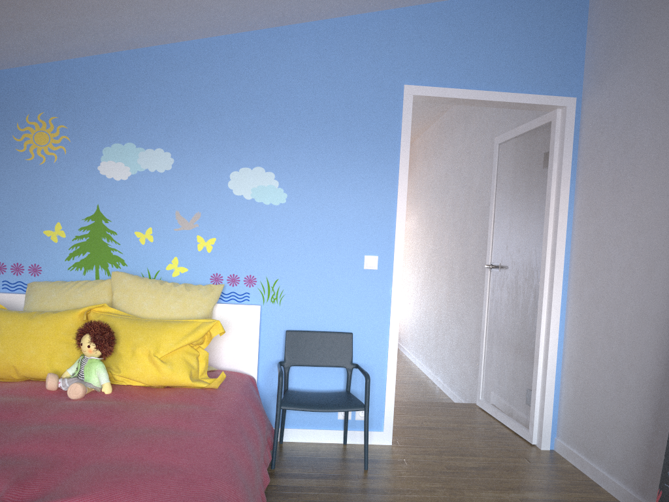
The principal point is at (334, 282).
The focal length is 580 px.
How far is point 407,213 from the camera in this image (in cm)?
879

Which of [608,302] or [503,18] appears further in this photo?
[503,18]

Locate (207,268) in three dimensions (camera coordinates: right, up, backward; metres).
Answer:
(-0.74, 0.08, -3.35)

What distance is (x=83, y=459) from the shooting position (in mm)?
1794

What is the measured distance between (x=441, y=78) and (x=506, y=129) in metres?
1.52

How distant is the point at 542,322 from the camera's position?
3565 mm

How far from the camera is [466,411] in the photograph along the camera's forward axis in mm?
4333

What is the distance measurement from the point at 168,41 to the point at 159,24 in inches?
9.6

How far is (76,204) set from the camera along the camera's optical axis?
329 centimetres

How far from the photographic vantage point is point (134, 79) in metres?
3.27

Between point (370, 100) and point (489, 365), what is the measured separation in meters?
2.16

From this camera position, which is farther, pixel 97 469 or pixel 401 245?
pixel 401 245

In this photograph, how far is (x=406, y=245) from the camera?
8759mm

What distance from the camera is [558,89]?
3.43 m

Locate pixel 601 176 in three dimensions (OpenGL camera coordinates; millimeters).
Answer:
(1464, 585, -3173)

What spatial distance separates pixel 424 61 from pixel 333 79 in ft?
1.79

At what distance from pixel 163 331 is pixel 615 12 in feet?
9.47

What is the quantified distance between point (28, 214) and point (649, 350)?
3.32 meters

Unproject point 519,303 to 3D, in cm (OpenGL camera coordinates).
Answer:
(124, -14, -390)

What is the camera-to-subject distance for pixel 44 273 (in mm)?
3297

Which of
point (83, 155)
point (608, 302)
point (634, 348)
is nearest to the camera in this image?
point (634, 348)

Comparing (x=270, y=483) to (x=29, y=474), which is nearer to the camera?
(x=29, y=474)

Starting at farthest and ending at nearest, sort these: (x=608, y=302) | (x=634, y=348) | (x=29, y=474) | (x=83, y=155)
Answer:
(x=83, y=155)
(x=608, y=302)
(x=634, y=348)
(x=29, y=474)
